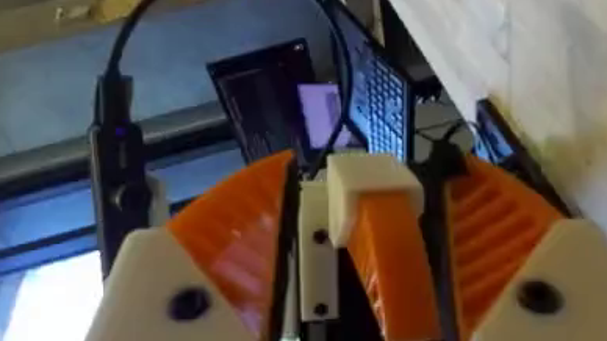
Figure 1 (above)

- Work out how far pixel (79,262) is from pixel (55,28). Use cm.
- 154 centimetres
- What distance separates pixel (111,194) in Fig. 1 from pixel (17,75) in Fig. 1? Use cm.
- 391 centimetres
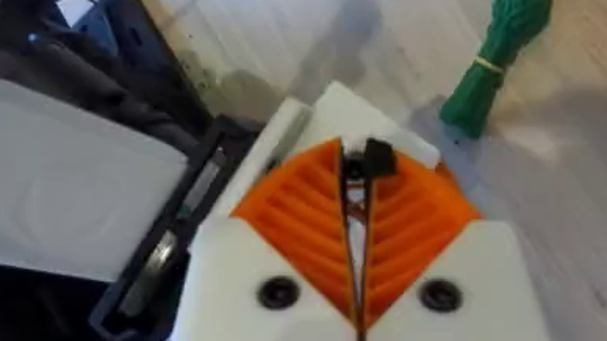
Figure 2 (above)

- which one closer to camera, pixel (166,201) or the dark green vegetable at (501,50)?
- pixel (166,201)
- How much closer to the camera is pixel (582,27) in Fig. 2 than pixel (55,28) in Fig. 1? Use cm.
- 341 centimetres
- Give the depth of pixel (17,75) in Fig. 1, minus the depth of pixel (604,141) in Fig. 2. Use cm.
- 346 centimetres
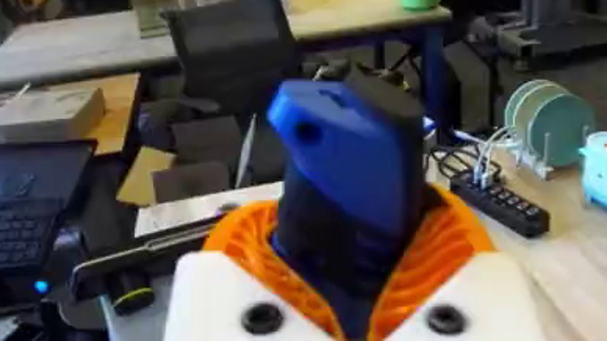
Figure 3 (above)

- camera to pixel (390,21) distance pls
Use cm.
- 219 centimetres
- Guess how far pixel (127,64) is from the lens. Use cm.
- 204 centimetres
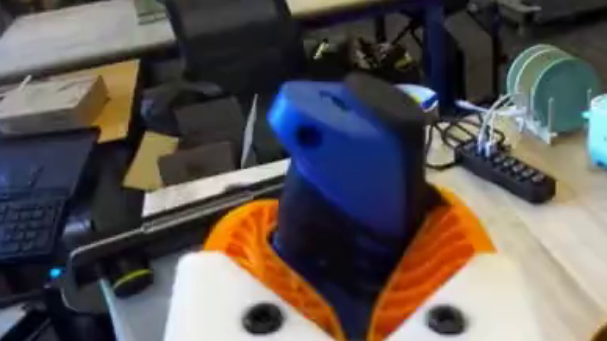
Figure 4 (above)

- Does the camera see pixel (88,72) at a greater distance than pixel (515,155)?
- yes
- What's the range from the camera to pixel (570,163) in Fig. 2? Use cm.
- 35 centimetres
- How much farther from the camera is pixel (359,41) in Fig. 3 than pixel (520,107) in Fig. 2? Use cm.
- 182 centimetres
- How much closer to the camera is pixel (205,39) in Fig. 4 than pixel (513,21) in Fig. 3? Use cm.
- 183 centimetres
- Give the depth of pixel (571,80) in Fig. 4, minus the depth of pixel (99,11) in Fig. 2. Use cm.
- 36 centimetres
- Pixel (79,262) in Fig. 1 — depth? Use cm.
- 402 centimetres
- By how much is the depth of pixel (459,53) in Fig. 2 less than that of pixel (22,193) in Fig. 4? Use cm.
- 59 centimetres
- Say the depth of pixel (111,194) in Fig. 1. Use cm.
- 35 centimetres
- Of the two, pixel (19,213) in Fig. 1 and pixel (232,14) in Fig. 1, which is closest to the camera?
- pixel (232,14) in Fig. 1
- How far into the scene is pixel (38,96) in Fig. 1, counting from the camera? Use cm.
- 395 centimetres
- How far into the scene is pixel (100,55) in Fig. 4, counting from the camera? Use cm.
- 202 centimetres
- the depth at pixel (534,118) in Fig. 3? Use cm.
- 86 centimetres
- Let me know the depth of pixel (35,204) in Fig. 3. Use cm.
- 96 centimetres
